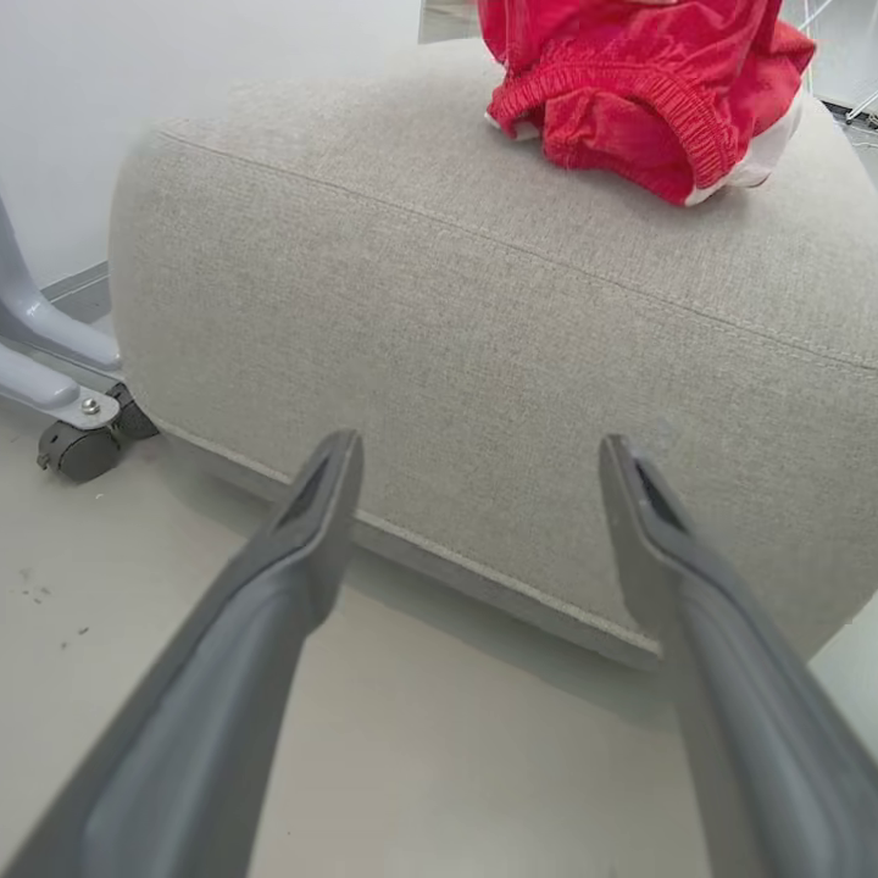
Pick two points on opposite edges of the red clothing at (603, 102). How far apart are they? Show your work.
True size ≈ 16.0 cm
Edges: (492, 102), (792, 102)
Size in the image = 792 - 492 = 300 px
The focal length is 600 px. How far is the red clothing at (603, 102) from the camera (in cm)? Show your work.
Distance from the camera = focal length * true size / size in the image = 600 * 16.0 / 300 = 32.0 cm
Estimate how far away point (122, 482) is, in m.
0.548
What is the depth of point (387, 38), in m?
1.089
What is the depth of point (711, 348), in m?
0.295
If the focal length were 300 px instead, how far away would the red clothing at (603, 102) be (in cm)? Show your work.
Distance from the camera = focal length * true size / size in the image = 300 * 16.0 / 300 = 16.0 cm
